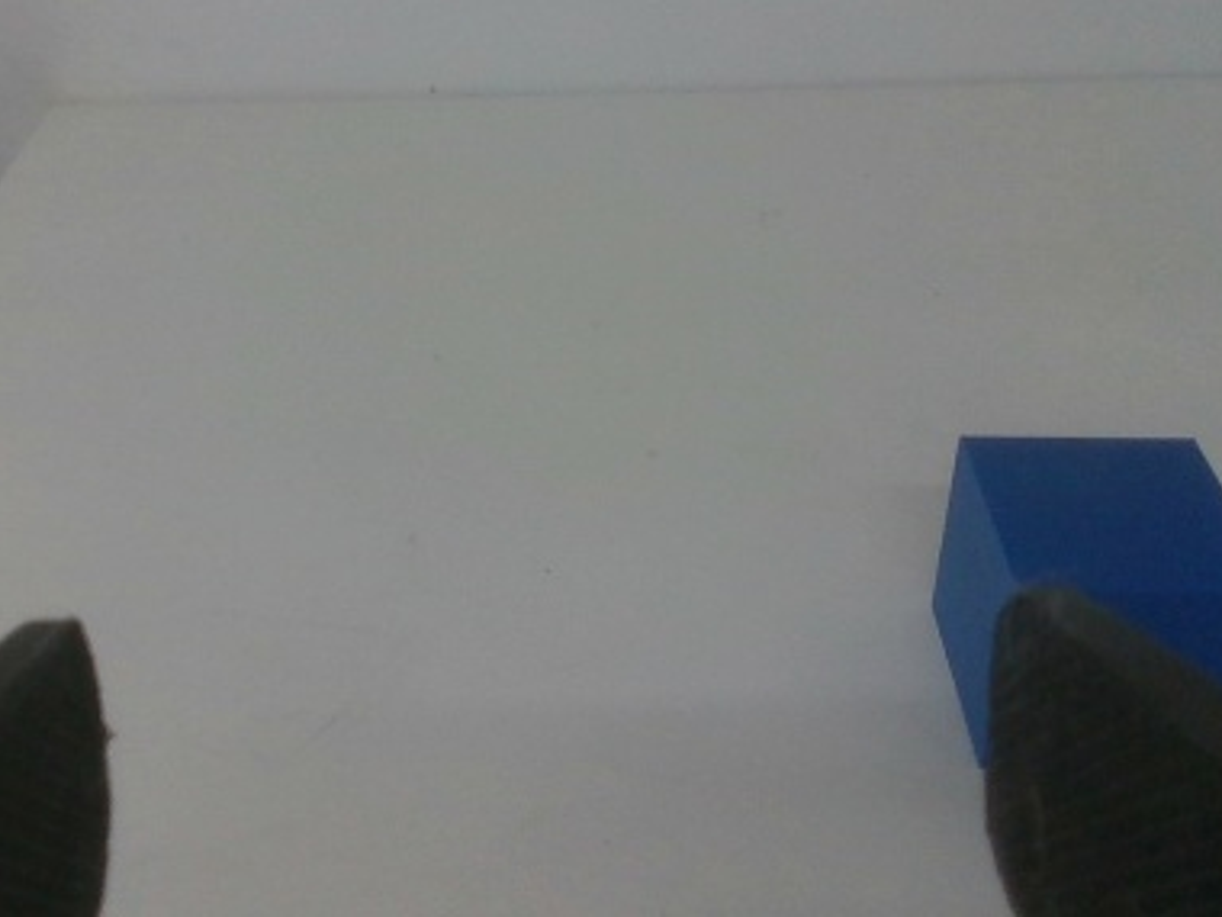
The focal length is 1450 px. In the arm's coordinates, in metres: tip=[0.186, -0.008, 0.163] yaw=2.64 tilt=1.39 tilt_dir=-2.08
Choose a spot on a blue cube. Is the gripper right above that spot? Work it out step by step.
Blue cube: pixel (1101, 516)
Spot straight below the gripper: below the picture
Error right in the picture: about 0.118 m
Error up in the picture: about 0.149 m
Picture right, in the arm's axes = (cos(yaw), sin(yaw)) = (cos(2.64), sin(2.64)) = (-0.877, 0.481)
Picture up, in the arm's axes = (-sin(yaw), cos(yaw)) = (-0.481, -0.877)
Move = error right * picture right + error up * picture up = 0.118 * (-0.877, 0.481) + 0.149 * (-0.481, -0.877) = (-0.175, -0.074) m
Goal = tip + move = (0.186, -0.008) + (-0.175, -0.074) = (0.011, -0.082) m
Length of the move = sqrt((-0.175)^2 + (-0.074)^2) = 0.190 m
Lined up (within 0.02 m)? 0.190 >= 0.02, so no
